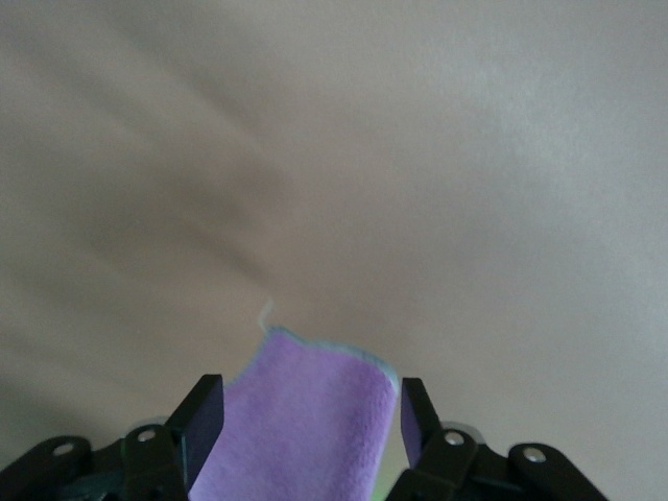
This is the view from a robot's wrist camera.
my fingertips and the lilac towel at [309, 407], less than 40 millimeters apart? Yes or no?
yes
